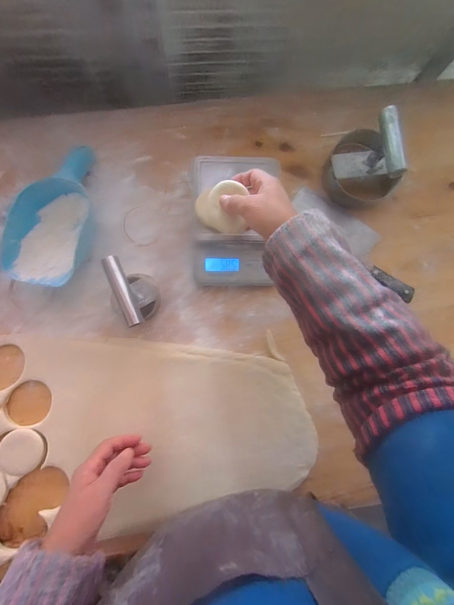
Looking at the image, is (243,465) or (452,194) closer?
(243,465)

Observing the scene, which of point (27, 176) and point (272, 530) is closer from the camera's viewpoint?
point (272, 530)

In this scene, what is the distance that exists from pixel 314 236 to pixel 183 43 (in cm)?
49.9

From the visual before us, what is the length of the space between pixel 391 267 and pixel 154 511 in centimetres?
59.9

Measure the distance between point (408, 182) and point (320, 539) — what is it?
60.1 centimetres

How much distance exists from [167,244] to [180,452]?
36.9 cm

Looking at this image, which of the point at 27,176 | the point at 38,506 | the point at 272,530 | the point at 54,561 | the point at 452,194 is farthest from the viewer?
the point at 452,194

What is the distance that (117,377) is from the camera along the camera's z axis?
0.438m

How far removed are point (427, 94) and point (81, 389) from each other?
0.872 m

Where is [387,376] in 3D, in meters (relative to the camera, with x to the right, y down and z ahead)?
(0.159, 0.073, 0.256)

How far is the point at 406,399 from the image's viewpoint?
0.770ft

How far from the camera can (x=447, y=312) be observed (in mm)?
483

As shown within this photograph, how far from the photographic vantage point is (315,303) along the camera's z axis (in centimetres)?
29.0

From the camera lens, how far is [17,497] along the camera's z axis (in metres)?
0.418

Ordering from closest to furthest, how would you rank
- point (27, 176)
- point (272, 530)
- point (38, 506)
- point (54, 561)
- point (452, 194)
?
1. point (272, 530)
2. point (54, 561)
3. point (38, 506)
4. point (27, 176)
5. point (452, 194)

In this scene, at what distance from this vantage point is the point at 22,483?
1.383 feet

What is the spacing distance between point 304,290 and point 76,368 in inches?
15.50

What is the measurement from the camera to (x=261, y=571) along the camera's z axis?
0.181 metres

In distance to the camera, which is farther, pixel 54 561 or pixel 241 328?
pixel 241 328

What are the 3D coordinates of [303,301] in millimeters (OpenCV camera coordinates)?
(90, -1, 302)

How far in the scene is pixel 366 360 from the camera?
0.868ft

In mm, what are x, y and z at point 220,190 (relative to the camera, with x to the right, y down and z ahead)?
(-9, -157, 359)

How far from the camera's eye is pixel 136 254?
1.557 ft
